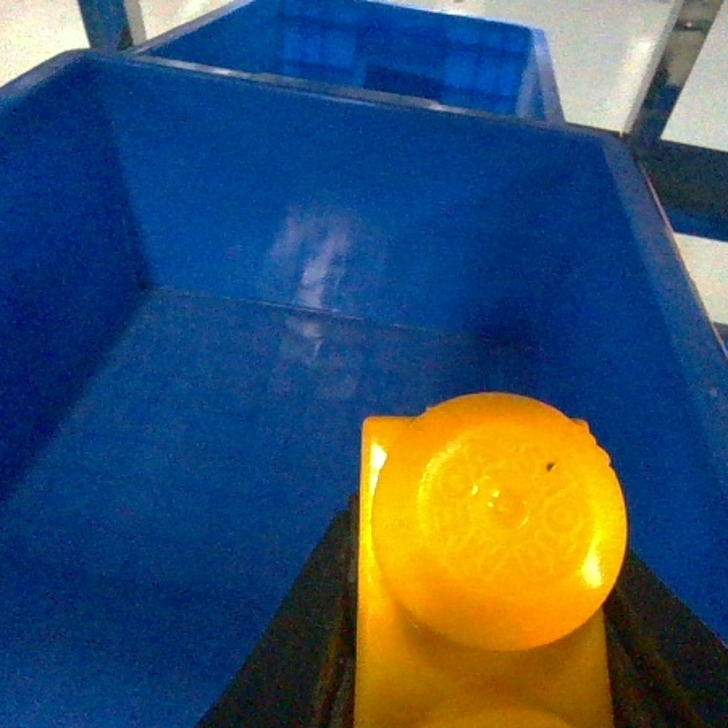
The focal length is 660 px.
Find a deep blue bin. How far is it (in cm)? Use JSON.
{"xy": [464, 62], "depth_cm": 79.9}
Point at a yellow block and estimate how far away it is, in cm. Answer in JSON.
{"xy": [493, 525], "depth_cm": 6.7}
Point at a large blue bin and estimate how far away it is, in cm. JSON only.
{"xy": [152, 294], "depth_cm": 50.9}
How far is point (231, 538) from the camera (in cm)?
36.3
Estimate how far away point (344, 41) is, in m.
0.809
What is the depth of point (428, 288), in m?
0.490
